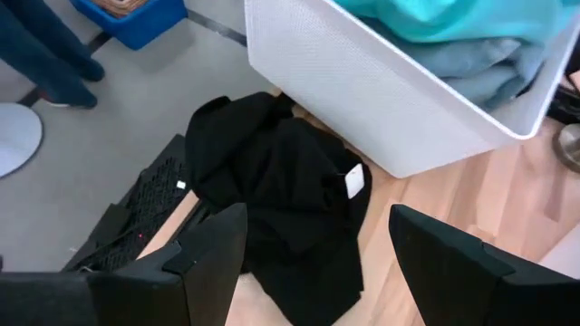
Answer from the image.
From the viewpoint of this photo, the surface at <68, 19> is 1.88 m away.
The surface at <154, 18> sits 1.77 m from the camera.
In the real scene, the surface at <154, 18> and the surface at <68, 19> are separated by 0.62 m, point to point.
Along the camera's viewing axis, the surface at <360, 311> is 0.41 m out.
